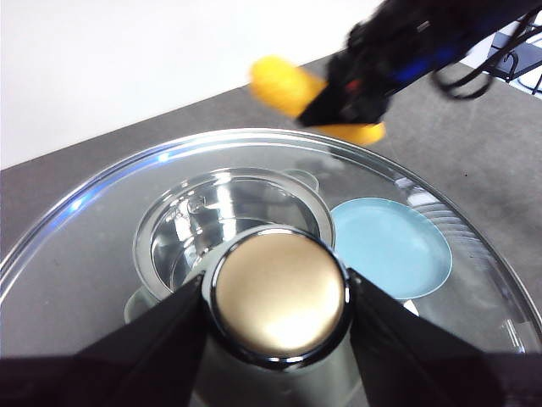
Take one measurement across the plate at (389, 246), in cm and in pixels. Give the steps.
Actual size ≈ 20.0 cm
Opposite edges: (336, 206), (445, 282)
Size in the image = sqrt((445 - 336)^2 + (282 - 206)^2) = 133 px
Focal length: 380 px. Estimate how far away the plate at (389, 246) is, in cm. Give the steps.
Depth = focal length * actual size / size in the image = 380 * 20.0 / 133 = 57.1 cm
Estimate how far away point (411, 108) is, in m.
0.88
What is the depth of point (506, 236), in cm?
62.6
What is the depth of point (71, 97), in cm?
74.3
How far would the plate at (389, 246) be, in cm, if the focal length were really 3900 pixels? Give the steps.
Depth = focal length * actual size / size in the image = 3900 * 20.0 / 133 = 586.5 cm
